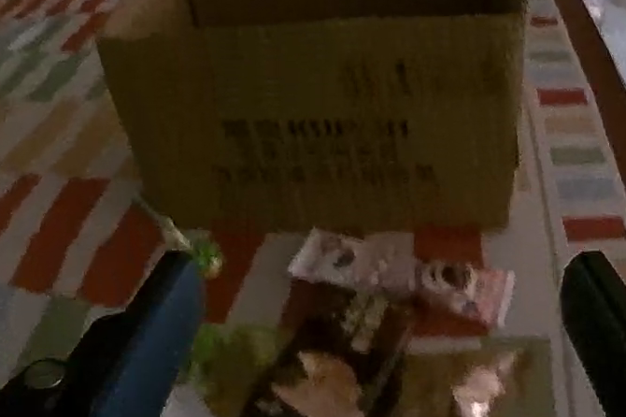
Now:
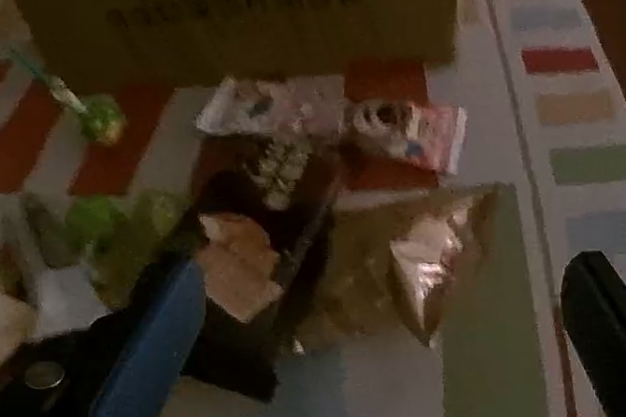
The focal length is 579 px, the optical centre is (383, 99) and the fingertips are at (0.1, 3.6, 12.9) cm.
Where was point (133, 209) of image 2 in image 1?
[231, 337]
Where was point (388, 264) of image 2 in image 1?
[448, 402]
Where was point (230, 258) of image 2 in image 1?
[324, 389]
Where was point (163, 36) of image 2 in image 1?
[260, 191]
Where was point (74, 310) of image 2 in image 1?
out of view
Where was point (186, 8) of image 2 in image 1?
[285, 173]
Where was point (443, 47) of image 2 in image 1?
[498, 216]
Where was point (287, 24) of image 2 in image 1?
[369, 193]
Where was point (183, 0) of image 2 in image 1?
[284, 167]
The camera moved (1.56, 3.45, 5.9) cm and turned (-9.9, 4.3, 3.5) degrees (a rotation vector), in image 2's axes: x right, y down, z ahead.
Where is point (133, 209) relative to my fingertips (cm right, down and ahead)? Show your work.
Same point in image 1: (231, 337)
Lens distortion: too large to triangulate
Depth by eye ≈ 24.8 cm
Right of the camera ≈ -11.7 cm
Down from the camera ≈ 5.1 cm
From the fingertips = (right, down, depth) - fingertips = (-11.7, 5.1, 24.8) - (0.1, 3.6, 12.9) = (-11.8, 1.5, 11.9) cm
Is that point where the fingertips would close? no
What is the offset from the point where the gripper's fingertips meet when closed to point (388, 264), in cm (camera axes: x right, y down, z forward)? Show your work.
Same point in image 1: (448, 402)
Lens distortion: too large to triangulate
Depth by eye ≈ 18.6 cm
Right of the camera ≈ 0.2 cm
Down from the camera ≈ 5.5 cm
From the fingertips = (right, down, depth) - fingertips = (0.2, 5.5, 18.6) - (0.1, 3.6, 12.9) = (0.1, 1.9, 5.7) cm
Is that point where the fingertips would close? no
